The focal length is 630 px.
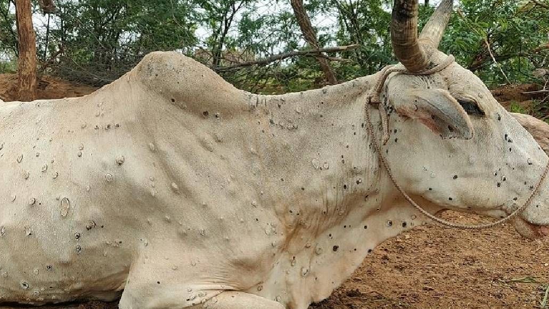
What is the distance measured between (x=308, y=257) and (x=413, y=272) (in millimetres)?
1263

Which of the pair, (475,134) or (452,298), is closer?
(475,134)

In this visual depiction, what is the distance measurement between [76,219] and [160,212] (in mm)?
436

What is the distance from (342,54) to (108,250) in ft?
18.6

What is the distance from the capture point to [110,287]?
327 centimetres

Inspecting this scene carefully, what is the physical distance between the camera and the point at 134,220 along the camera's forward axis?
3.10 m

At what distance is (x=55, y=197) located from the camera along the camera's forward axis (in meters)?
3.19

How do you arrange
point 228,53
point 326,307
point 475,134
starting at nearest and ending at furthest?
1. point 475,134
2. point 326,307
3. point 228,53

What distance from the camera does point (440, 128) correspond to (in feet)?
9.61

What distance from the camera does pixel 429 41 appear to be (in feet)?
11.0

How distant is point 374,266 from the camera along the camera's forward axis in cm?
438

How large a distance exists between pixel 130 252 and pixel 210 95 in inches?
34.7

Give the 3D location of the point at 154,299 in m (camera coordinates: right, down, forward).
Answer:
(-0.56, 0.68, 2.96)

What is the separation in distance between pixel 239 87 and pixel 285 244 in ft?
16.7

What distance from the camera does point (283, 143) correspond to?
323cm

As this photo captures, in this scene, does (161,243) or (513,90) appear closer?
(161,243)

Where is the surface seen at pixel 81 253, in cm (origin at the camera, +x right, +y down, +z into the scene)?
(-96, 49, 314)

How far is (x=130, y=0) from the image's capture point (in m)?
8.31

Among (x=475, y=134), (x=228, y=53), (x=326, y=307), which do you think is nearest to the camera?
(x=475, y=134)

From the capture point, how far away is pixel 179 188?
3.09 m

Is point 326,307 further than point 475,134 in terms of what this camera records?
Yes

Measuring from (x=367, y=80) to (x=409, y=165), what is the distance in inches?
20.1

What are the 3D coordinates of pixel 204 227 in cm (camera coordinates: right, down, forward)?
(-34, 35, 305)
